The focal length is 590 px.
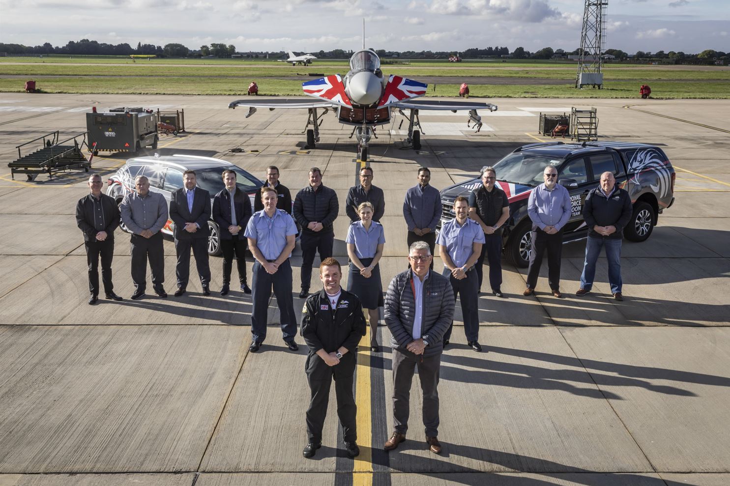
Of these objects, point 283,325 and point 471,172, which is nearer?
point 283,325

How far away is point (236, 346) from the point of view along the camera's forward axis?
7.32 m

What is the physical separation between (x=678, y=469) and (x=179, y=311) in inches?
251

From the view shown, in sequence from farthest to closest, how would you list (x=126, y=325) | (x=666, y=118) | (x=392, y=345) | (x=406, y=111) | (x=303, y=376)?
(x=406, y=111) > (x=666, y=118) > (x=126, y=325) > (x=303, y=376) > (x=392, y=345)

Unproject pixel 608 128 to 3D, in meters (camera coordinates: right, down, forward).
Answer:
(12.51, -5.88, 30.20)

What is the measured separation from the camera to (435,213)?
333 inches

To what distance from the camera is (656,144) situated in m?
25.4

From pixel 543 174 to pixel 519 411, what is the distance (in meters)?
5.18

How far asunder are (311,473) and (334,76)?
2096 cm

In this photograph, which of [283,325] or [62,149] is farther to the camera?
[62,149]

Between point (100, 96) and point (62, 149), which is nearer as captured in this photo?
point (62, 149)

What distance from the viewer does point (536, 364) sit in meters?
6.87

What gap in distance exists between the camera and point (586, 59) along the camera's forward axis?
70938 millimetres

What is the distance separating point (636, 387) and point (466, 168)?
45.6 feet

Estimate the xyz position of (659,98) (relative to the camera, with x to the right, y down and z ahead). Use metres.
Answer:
(24.46, -12.00, 48.88)

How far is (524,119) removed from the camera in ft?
115

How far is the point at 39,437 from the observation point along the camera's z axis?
5414 millimetres

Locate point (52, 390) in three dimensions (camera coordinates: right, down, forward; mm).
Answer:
(-3291, 1560, 6203)

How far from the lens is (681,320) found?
26.7ft

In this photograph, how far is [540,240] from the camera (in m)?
8.91

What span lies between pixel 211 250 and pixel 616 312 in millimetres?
6854

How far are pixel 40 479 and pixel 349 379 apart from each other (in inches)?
105

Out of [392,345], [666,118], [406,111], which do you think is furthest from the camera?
[406,111]
